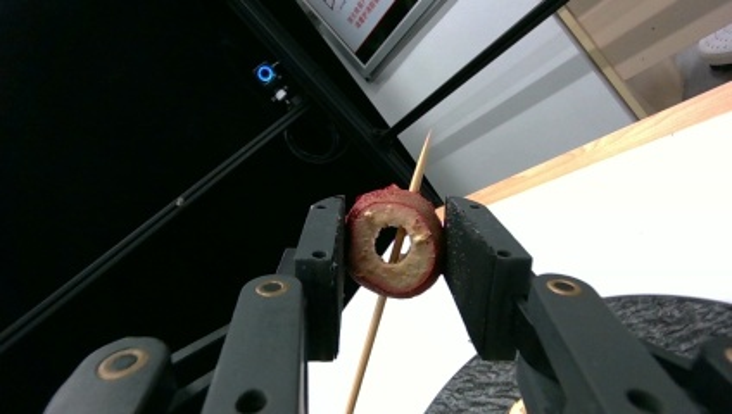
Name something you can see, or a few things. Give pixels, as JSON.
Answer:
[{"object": "cored hawthorn", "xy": [394, 242]}]

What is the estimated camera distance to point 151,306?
1.051 meters

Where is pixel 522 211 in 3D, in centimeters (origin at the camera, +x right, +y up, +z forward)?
(16.6, -0.5, 39.5)

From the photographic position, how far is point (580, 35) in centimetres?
117.8

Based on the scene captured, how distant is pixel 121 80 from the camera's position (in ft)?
3.710

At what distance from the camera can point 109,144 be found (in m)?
1.082

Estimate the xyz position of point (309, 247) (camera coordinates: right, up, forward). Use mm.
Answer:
(-12, -9, 79)

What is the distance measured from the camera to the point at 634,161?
0.314m

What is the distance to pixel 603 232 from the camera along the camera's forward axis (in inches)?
10.83

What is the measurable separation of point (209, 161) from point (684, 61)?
1806 mm

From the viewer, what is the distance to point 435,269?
0.102 m

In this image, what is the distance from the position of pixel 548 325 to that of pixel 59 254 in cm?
123.3

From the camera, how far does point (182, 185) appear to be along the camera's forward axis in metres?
1.167

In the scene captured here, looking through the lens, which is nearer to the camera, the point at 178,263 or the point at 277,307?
the point at 277,307

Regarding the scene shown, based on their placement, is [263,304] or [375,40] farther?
[375,40]

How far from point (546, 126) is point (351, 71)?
0.829 m

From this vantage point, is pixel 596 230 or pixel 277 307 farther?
pixel 596 230

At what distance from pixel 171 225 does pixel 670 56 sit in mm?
1578
